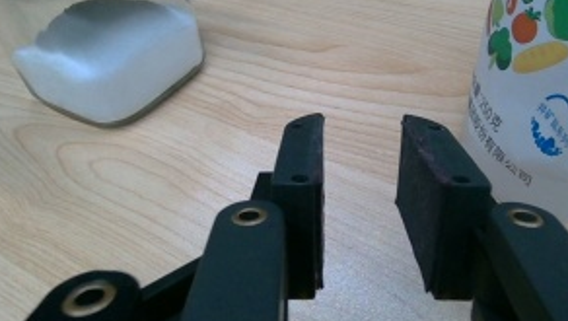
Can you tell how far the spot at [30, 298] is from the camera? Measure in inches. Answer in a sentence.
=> I'd estimate 5.7 inches.
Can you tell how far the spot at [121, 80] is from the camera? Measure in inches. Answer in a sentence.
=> I'd estimate 7.1 inches.
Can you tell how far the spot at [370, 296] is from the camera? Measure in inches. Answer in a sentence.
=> I'd estimate 5.2 inches.
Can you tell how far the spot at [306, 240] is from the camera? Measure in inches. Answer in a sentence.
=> I'd estimate 3.0 inches.
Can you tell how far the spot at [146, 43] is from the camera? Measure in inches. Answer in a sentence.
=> I'd estimate 7.3 inches.
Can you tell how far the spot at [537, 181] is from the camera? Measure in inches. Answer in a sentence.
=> I'd estimate 5.0 inches.
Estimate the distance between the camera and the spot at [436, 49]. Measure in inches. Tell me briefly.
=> About 8.9 inches from the camera.
